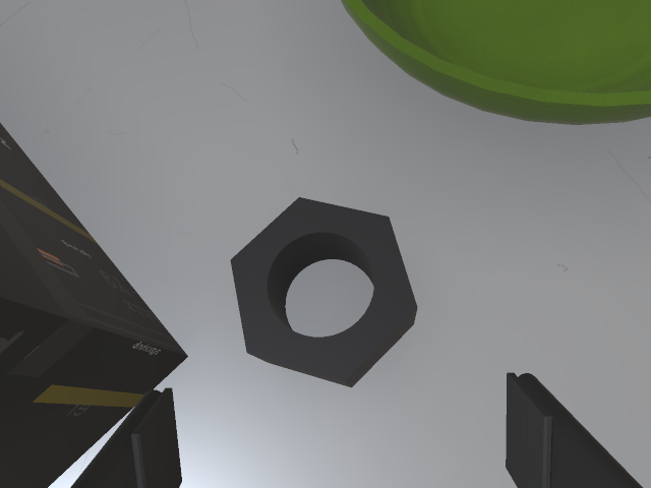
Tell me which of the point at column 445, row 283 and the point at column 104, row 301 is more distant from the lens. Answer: the point at column 445, row 283
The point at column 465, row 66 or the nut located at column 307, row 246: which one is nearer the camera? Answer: the nut located at column 307, row 246
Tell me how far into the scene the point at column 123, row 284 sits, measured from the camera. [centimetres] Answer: 13.0 centimetres
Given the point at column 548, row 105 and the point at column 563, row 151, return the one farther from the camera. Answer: the point at column 563, row 151
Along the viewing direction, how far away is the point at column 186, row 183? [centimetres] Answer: 14.7 centimetres
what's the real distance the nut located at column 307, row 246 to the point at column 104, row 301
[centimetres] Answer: 4.7 centimetres
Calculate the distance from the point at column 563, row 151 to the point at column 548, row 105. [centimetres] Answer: 4.0 centimetres
